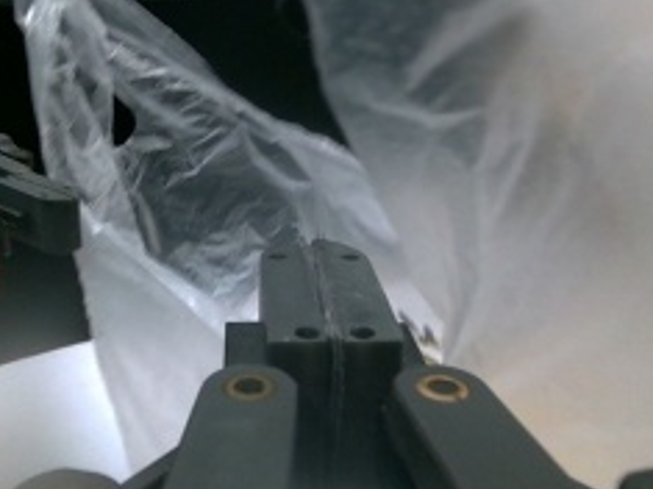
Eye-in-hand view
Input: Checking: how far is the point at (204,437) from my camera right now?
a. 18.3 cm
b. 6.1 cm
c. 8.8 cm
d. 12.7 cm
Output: b. 6.1 cm
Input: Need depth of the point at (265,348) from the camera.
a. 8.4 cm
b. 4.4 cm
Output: a. 8.4 cm
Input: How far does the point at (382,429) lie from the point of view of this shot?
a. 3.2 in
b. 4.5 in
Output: a. 3.2 in
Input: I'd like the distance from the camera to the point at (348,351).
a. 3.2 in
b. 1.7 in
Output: a. 3.2 in
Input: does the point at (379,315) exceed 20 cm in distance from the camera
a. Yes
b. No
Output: b. No
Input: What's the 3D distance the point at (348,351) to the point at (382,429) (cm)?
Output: 1.1 cm
